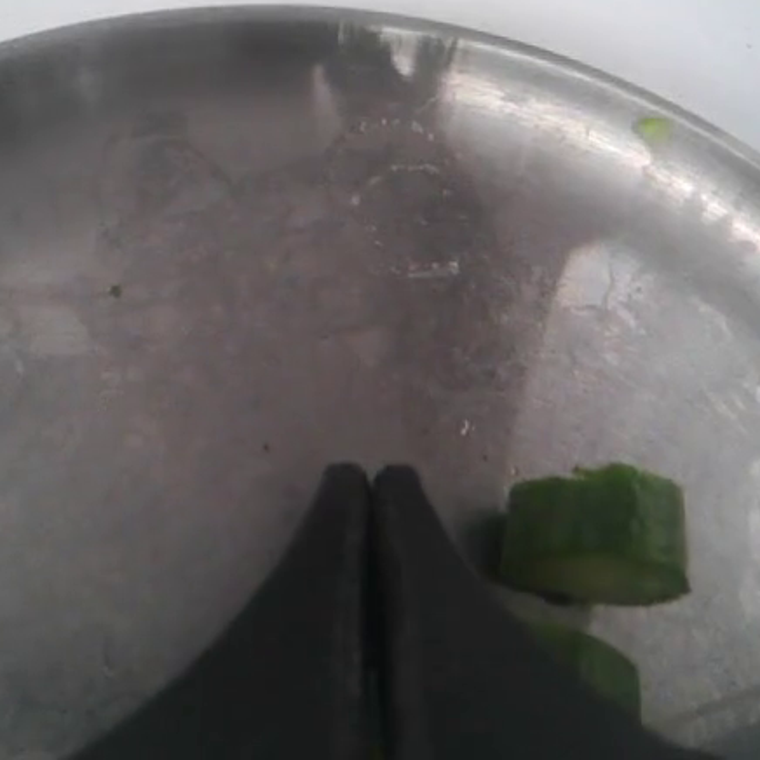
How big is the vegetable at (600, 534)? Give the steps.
True size ≈ 2.6 cm
Edges: (504, 534), (684, 534)
Apparent size = 684 − 504 = 180 px
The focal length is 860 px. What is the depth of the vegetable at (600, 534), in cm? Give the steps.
Depth = focal length × true size ÷ apparent size = 860 × 2.6 ÷ 180 = 12.4 cm
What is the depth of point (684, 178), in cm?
17.3
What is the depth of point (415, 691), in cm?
6.7
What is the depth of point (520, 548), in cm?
12.9
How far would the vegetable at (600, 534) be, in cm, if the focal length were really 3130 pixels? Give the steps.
Depth = focal length × true size ÷ apparent size = 3130 × 2.6 ÷ 180 = 45.2 cm
